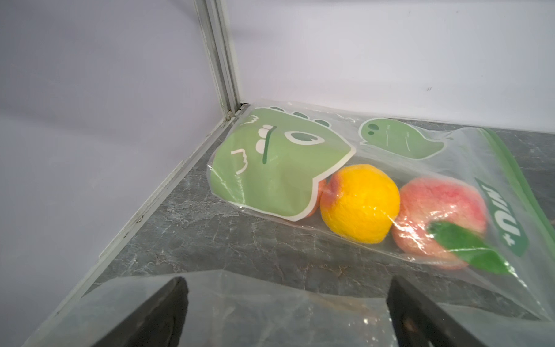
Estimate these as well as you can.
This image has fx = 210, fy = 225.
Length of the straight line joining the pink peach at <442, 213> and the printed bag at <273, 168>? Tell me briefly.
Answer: ~14.9 cm
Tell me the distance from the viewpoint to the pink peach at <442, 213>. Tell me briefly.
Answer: Close to 16.0 cm.
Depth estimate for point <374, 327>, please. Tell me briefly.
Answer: That's 16.7 cm.
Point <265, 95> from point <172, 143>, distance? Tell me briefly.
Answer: Just about 22.8 cm.
